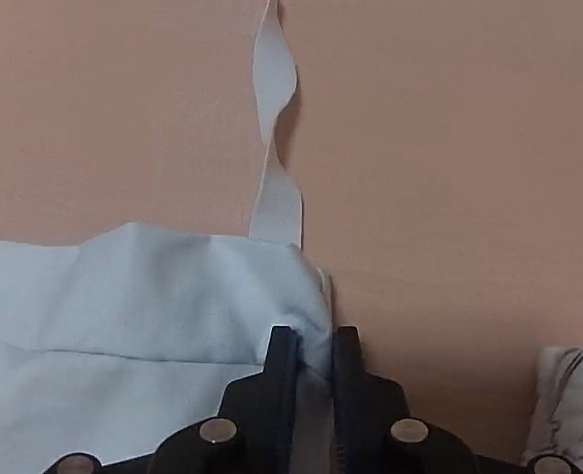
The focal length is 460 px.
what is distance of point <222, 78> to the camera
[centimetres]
The estimated depth of point <222, 78> from the camera is 17.2 cm.
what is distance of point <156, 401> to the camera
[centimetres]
The estimated depth of point <156, 401> from the camera is 12.0 cm.
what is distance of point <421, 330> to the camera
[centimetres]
The estimated depth of point <421, 330> from the camera is 13.3 cm.
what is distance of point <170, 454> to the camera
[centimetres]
The estimated depth of point <170, 454> from the camera is 7.4 cm.
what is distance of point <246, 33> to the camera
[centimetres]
The estimated depth of point <246, 33> from the camera is 18.1 cm.
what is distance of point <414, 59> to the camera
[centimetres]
The estimated depth of point <414, 59> from the camera is 17.3 cm.
